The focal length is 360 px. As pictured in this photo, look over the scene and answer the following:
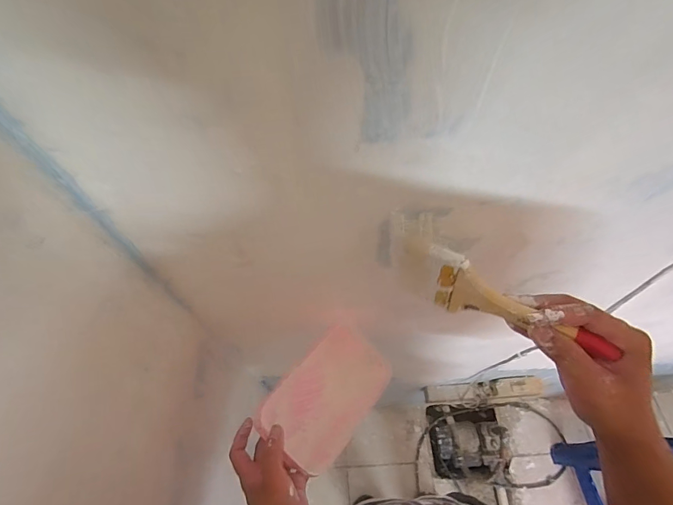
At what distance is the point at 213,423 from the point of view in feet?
1.810

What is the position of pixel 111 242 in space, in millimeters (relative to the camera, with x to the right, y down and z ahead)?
(-209, -9, 334)

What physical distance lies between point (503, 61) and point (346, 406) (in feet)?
1.452

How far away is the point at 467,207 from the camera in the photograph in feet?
1.106

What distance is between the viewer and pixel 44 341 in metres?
0.258

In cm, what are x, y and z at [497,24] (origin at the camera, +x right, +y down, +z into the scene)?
(8.8, -12.4, 19.6)

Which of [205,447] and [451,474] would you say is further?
[451,474]

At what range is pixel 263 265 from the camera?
1.382 ft

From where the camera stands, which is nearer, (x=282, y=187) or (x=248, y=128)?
(x=248, y=128)

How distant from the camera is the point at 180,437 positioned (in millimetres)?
457

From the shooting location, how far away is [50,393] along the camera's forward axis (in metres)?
0.262

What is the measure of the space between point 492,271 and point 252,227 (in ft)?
0.978

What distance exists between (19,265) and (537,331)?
388 millimetres

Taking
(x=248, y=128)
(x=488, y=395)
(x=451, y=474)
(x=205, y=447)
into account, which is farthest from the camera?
(x=451, y=474)

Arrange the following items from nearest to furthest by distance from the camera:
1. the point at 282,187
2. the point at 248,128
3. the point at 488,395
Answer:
the point at 248,128, the point at 282,187, the point at 488,395

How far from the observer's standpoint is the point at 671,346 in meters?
1.082

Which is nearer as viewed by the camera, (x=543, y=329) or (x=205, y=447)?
(x=543, y=329)

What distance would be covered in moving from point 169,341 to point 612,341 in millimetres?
453

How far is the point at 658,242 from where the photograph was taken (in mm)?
407

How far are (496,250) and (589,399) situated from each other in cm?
17.2

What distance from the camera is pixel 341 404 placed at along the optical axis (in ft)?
1.648

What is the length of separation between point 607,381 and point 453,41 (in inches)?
10.51

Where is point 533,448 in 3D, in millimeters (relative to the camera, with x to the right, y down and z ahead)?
(677, 673, 1237)
